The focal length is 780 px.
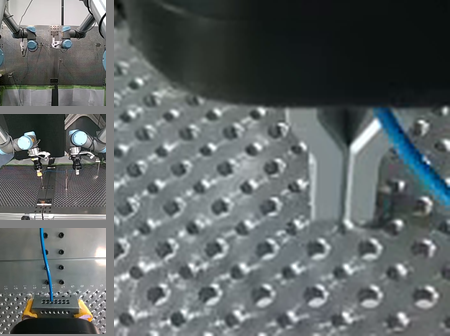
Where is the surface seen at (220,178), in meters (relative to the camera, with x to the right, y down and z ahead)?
(-0.026, 0.004, 0.328)

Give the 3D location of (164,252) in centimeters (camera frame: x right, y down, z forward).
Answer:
(-4.7, 3.4, 31.2)

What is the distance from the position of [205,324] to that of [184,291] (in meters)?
0.017

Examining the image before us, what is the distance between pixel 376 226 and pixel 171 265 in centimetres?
8.2

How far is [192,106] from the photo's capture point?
0.355 m

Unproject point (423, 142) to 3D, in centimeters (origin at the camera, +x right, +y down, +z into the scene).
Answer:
(5.9, -1.1, 32.6)

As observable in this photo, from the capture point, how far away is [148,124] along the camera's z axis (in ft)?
1.152

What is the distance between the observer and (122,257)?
311 millimetres

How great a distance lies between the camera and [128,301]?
0.298 meters

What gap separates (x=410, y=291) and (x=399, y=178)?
0.051 meters

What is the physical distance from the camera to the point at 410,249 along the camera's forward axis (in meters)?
0.297

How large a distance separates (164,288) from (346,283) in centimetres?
7.0

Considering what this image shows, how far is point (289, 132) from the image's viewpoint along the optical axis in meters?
0.339

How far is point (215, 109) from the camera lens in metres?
0.352

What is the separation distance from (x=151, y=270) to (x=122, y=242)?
0.062 feet

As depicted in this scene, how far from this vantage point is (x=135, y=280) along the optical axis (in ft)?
0.995

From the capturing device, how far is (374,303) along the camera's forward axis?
11.51 inches
